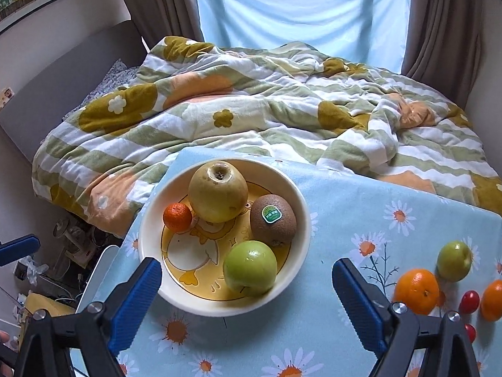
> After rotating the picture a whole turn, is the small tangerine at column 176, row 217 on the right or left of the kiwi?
left
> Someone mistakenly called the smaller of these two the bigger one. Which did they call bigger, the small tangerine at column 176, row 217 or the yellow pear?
the small tangerine
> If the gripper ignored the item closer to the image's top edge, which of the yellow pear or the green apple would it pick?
the green apple
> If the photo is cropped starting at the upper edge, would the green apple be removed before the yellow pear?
no
